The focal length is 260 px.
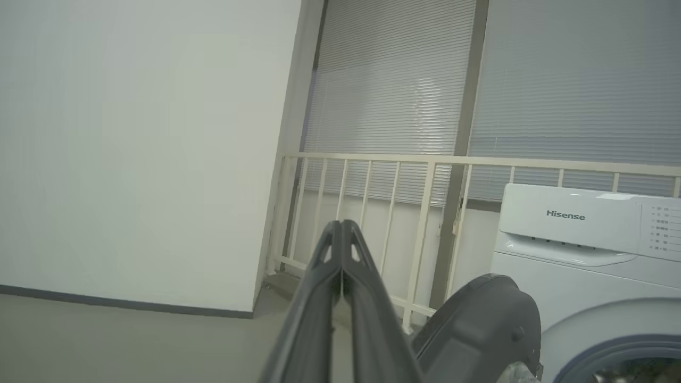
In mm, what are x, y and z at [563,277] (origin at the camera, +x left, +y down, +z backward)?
(-365, 151, -412)

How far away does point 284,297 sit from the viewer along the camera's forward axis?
169.3 centimetres

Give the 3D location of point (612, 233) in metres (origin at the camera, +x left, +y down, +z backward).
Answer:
(-0.412, 0.073, -0.375)

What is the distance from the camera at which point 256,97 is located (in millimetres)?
1465

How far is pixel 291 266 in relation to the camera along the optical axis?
1780mm

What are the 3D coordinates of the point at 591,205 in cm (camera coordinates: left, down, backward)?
(-40.4, 3.2, -40.2)

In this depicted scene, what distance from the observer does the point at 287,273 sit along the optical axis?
182.2 centimetres

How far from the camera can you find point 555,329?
1.346 feet

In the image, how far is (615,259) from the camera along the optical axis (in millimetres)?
382

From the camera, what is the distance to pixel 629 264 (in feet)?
1.22

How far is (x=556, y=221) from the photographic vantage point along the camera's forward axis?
41.5 centimetres

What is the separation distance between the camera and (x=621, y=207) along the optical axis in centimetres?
38.5
